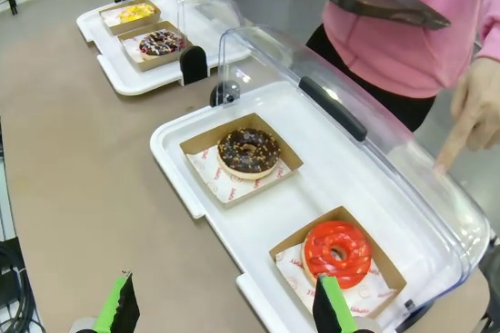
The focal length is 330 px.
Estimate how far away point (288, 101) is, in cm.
59.3
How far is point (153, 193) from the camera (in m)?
0.489
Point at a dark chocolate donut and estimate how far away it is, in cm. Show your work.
Position in the image: (247, 150)
Opposite edges: (218, 150), (279, 150)
Span in the image = 279 - 218 = 61 px
Actual span ~ 9.2 cm
Distance = focal length * actual span / span in the image = 330 * 9.2 / 61 = 49.8 cm
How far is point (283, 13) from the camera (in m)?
2.575
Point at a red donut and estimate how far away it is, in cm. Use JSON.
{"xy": [336, 252], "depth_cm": 41.7}
